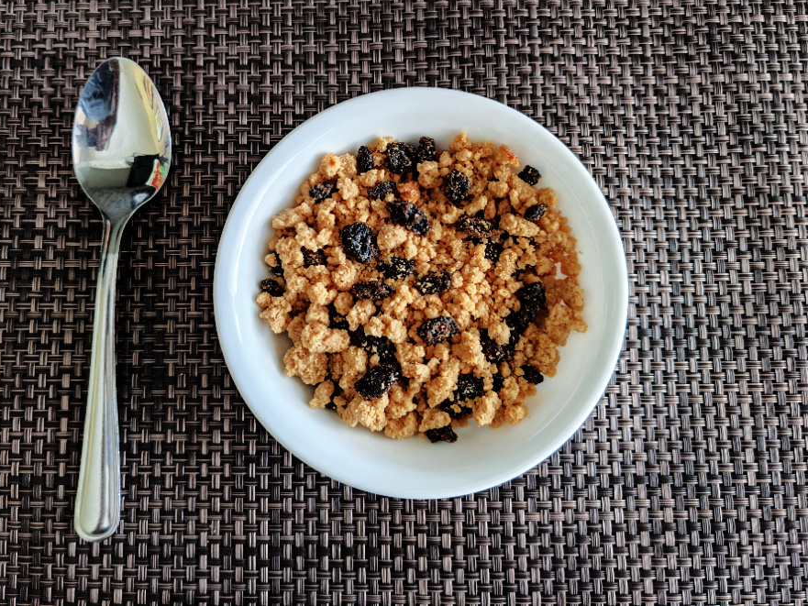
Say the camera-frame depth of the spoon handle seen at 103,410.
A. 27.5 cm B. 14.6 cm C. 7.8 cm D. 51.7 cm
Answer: A. 27.5 cm
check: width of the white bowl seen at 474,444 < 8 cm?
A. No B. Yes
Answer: A. No
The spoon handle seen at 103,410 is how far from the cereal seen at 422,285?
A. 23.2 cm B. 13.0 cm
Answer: B. 13.0 cm
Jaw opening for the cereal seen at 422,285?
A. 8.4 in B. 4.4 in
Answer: B. 4.4 in
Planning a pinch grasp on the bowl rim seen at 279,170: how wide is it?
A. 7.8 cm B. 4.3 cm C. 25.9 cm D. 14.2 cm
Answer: D. 14.2 cm
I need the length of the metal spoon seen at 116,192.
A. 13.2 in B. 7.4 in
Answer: B. 7.4 in
